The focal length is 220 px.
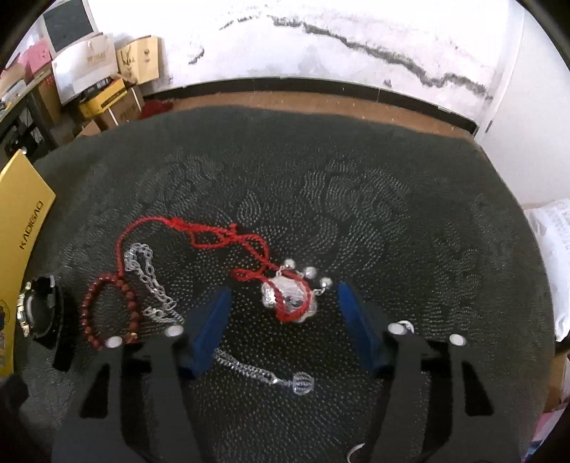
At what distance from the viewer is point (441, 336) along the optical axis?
0.100m

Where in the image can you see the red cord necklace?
(214,235)

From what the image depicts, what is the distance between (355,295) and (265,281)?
51 millimetres

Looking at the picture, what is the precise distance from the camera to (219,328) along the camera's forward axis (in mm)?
93

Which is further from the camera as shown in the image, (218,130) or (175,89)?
(175,89)

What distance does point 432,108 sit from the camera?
1.040 m

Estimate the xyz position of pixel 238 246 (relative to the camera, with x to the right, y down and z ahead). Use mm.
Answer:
(-30, 8, 137)

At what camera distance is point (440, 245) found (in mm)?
133

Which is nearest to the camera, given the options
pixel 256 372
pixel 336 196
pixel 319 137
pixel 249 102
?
pixel 256 372

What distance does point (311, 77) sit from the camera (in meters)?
1.094

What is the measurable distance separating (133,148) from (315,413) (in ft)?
1.026

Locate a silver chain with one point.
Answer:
(157, 285)

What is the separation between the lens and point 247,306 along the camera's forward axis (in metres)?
0.117

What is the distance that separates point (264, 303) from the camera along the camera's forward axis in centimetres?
11.8

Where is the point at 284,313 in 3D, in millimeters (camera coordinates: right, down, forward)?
(-1, 44, 114)

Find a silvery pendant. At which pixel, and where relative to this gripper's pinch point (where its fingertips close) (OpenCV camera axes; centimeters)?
(289, 296), offset (0.0, -0.1, -1.0)

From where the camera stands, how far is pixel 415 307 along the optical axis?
11.2cm

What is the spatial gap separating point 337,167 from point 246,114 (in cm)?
13.3

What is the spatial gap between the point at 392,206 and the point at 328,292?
3.35 inches

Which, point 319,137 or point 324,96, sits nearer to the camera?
point 319,137
